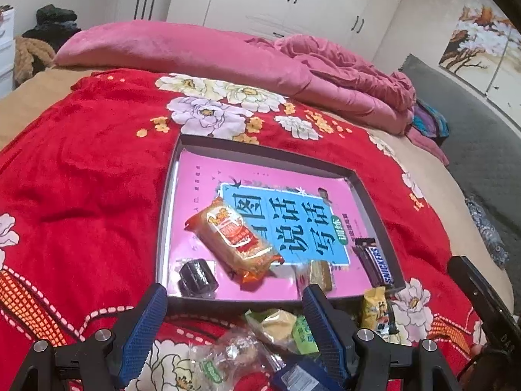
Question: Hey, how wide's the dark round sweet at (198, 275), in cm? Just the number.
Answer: 3

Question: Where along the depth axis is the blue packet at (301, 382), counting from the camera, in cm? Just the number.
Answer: 16

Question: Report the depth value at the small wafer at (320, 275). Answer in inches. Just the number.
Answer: 9

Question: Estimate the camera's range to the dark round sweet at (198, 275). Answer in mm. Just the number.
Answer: 197

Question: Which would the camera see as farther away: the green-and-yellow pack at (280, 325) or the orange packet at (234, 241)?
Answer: orange packet

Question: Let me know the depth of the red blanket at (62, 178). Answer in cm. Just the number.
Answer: 23

